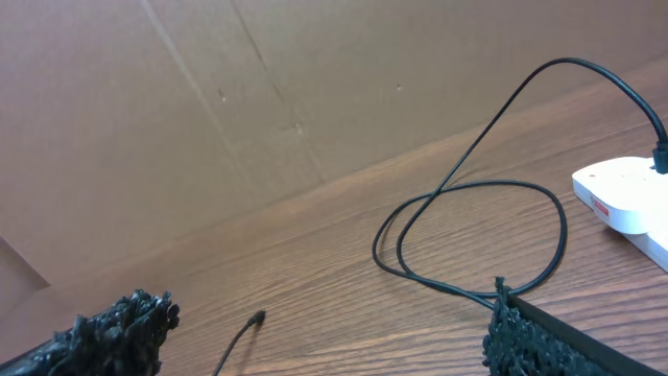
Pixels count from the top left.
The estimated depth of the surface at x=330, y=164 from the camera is 0.64 m.
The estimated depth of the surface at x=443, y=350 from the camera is 0.27 m.
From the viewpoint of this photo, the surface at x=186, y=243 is 0.71 m away.
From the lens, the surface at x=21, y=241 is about 0.82 m away.
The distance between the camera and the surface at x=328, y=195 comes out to 0.60 m.
